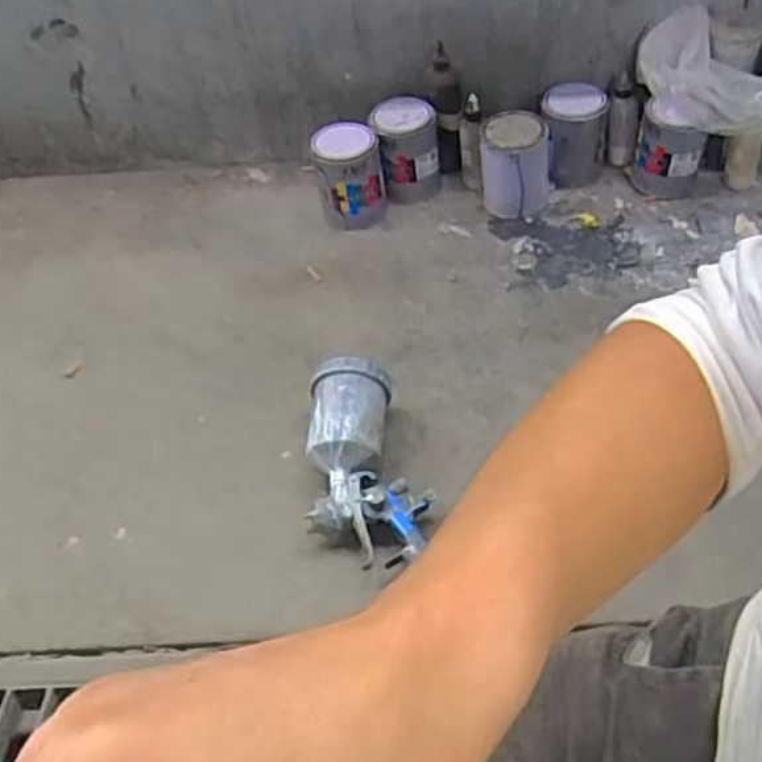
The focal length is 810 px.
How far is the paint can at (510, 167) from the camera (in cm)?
132.6
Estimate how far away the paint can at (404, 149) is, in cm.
136.5
